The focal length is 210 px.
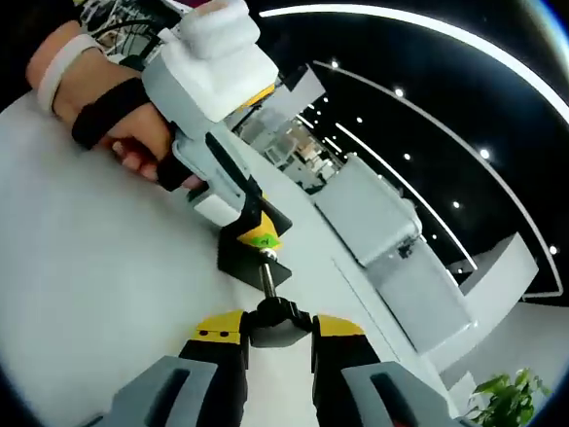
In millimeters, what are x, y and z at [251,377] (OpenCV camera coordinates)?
(-20, 98, 94)

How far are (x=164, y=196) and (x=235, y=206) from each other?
0.232 feet

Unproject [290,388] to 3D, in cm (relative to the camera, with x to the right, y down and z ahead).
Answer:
(0.4, 12.0, 10.4)

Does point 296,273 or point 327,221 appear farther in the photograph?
point 327,221

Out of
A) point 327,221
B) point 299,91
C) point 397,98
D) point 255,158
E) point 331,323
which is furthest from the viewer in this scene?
point 299,91

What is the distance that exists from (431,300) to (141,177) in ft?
2.551

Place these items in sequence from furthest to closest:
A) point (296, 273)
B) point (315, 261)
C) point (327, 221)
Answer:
point (327, 221) → point (315, 261) → point (296, 273)

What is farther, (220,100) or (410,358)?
(410,358)

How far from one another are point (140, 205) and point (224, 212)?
0.065m

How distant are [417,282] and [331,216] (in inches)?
16.91

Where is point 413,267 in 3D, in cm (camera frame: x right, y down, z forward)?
(43.7, 18.3, 58.4)

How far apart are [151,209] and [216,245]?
0.064m

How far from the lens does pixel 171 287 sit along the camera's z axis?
4.04 inches

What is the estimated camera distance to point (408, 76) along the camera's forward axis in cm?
215.3

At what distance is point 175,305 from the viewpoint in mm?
96

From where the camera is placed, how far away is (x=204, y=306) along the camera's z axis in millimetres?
112

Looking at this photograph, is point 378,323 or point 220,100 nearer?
point 220,100

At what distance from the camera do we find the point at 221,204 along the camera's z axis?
0.421ft

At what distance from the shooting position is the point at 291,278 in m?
0.234

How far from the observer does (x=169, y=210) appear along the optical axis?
0.486 ft

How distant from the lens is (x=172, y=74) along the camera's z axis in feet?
0.258

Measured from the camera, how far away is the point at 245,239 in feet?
0.536

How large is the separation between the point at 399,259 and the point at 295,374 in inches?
27.46
